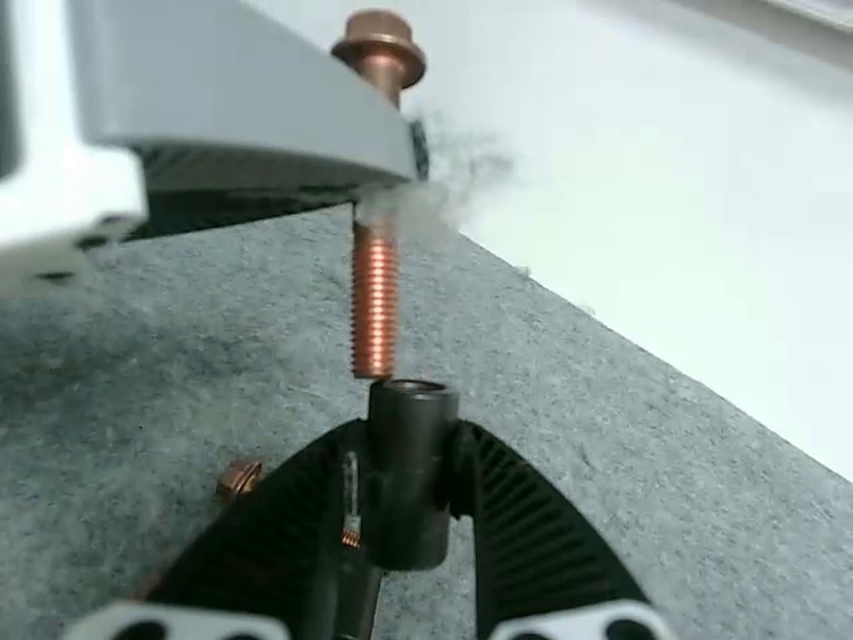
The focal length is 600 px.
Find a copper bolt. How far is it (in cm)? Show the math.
Pixel: (241, 476)
Edge pixels: (228, 500), (247, 462)
Apparent size = sqrt((247 - 228)^2 + (500 - 462)^2) = 42 px
Physical size ≈ 1.5 cm
Distance = focal length * physical size / apparent size = 600 * 1.5 / 42 = 21.4 cm
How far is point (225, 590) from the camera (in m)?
0.07
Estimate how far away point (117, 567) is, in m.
0.20
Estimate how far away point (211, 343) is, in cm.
30.4
